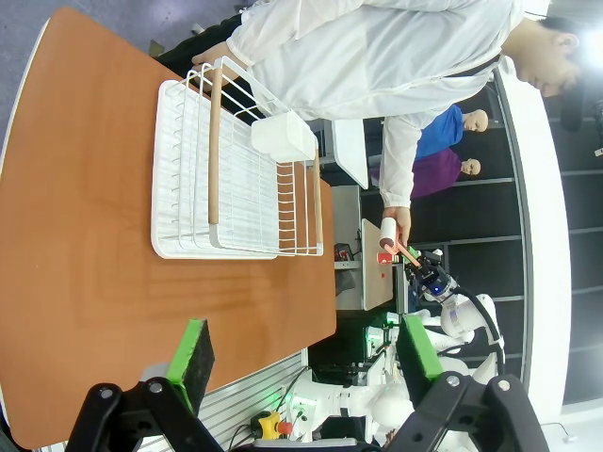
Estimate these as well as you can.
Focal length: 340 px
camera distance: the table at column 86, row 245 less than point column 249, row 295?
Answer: Yes
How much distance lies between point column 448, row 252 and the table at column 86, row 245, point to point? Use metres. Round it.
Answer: About 3.85 m apart.
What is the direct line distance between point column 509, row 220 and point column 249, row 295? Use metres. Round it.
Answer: ~3.69 m
